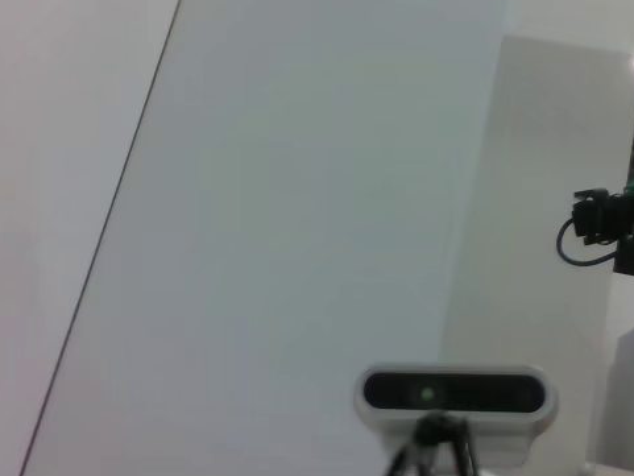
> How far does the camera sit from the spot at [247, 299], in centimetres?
roughly 89.0 centimetres
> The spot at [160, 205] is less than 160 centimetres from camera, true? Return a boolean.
true
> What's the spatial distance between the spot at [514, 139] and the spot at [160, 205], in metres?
roughly 1.184 metres
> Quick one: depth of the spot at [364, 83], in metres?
roughly 0.955 metres
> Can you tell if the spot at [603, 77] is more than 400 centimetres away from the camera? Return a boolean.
false
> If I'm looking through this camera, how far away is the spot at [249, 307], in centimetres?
roughly 88.8 centimetres
